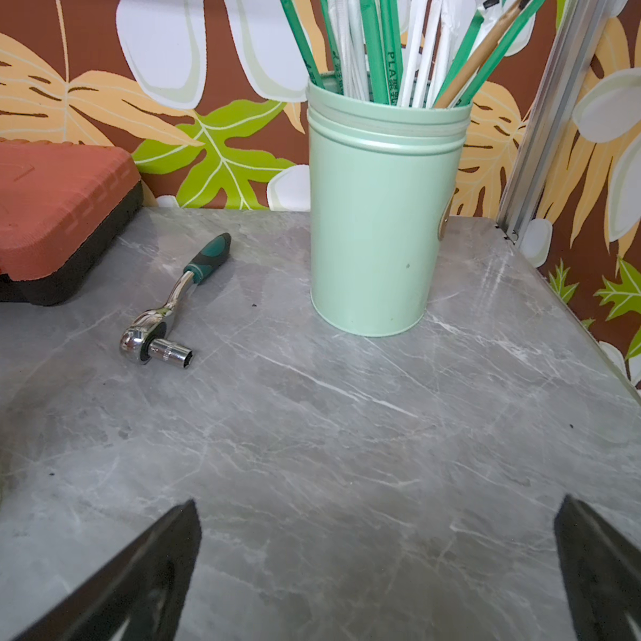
**Question:** Going by the photo, to move the mint-green straw cup at 380,223 to where the ratchet at 141,338 is, would you go right or left?
**Answer:** left

**Question:** For moving the mint-green straw cup at 380,223 to the ratchet at 141,338, state the direction in the image: up or down.
**Answer:** down

